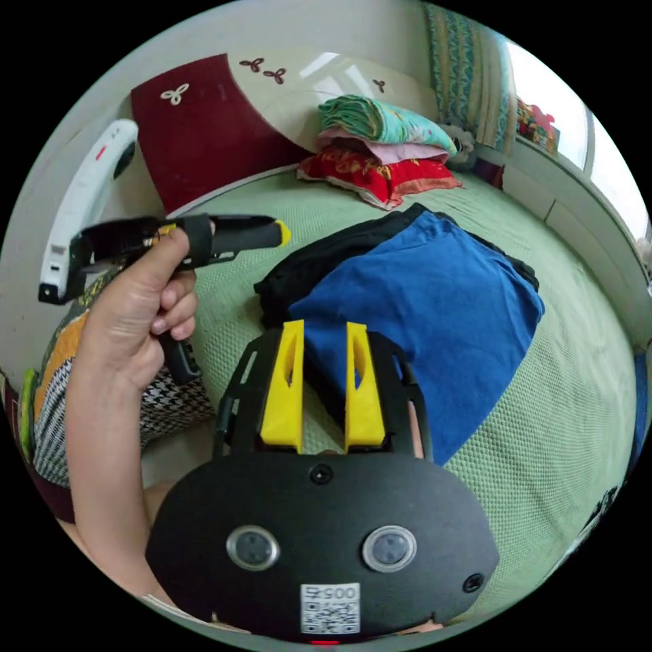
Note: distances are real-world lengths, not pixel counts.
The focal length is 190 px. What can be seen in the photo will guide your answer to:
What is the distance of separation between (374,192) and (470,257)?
1.244ft

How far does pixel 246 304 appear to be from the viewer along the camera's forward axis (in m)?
0.284

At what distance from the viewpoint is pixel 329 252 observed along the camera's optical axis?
0.251 meters

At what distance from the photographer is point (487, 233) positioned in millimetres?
409

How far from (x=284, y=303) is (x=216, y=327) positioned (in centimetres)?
12.8

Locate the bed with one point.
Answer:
(584, 435)

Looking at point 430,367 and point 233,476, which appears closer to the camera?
point 233,476

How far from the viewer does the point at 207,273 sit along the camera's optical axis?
324 mm

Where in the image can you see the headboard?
(204,129)

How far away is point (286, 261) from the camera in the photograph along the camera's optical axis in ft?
0.853

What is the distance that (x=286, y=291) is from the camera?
239mm

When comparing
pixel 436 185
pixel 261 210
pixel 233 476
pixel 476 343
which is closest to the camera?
pixel 233 476

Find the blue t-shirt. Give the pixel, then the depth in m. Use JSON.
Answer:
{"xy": [435, 305], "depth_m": 0.192}

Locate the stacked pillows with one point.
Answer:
(380,153)

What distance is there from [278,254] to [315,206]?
231 mm

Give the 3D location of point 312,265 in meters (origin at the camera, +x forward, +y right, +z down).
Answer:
(0.248, -0.024, -0.090)

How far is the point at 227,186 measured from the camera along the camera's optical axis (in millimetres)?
505

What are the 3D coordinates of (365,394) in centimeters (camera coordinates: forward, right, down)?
(7.5, 1.5, 2.6)

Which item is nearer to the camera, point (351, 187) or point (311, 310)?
point (311, 310)

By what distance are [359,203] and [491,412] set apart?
552mm

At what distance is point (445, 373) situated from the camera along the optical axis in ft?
0.569
